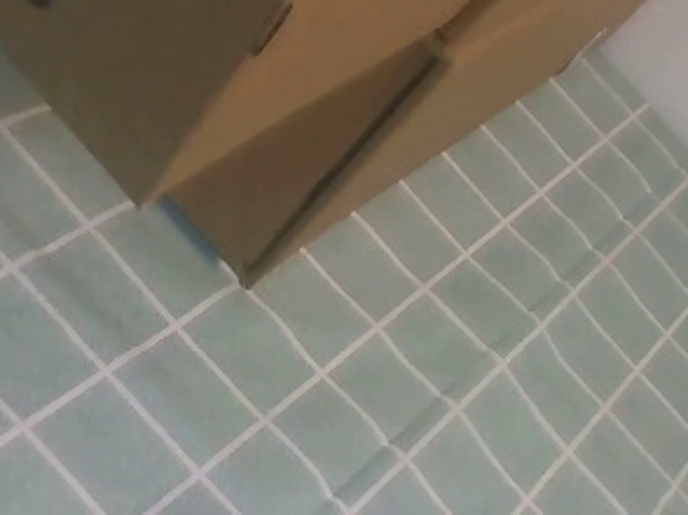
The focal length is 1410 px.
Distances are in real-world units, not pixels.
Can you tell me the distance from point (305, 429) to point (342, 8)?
227mm

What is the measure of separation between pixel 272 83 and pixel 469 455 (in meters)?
0.255

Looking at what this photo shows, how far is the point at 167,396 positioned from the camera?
1.651ft

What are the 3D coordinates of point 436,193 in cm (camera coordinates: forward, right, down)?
(65.1, 4.2, -3.0)

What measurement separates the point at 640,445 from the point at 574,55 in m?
0.226

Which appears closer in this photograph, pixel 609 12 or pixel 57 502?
pixel 57 502

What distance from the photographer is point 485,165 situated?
68.3 cm

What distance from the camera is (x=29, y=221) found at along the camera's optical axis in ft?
1.690

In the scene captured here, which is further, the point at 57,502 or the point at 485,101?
the point at 485,101

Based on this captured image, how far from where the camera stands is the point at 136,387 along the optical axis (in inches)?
19.65

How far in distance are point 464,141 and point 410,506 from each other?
8.53 inches

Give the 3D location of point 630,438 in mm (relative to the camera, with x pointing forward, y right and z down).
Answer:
(627, 129, 82)

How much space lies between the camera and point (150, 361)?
0.508 m

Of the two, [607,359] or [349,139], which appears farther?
[607,359]

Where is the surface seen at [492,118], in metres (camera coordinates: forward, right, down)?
(0.708, 0.074, -0.070)

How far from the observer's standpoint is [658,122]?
79.4cm

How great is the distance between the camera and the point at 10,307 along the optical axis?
0.490 m

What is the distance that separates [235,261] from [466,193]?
0.154 meters

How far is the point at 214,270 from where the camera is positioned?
549 millimetres

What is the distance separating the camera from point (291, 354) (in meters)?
0.547

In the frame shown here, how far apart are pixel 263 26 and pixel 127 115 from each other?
0.058m
